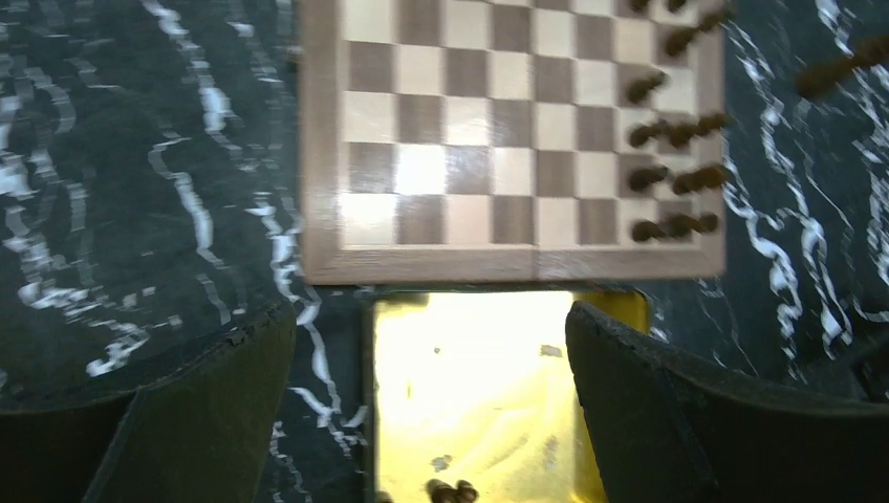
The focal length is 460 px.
[request] How far must I push the gripper forward so the fingertips line up with the board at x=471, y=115 in millimetres?
[reply] 166 millimetres.
[request] Give me the side offset to the board, measured from the fingertips. (Unit: millimetres)
[reply] From here, 24 millimetres to the right.
[request] How far is it, along the gripper's heading, from the fingertips to the dark pawn at x=652, y=175 in millimetres?
[reply] It's 139 millimetres.
[request] I need the distance from the fingertips to the gold tray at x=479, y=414. (Unit: millimetres)
[reply] About 181 millimetres from the gold tray.
[request] I'm aiming for the dark pawn at x=652, y=175: left or right from here?
[reply] Right, judging by the image.
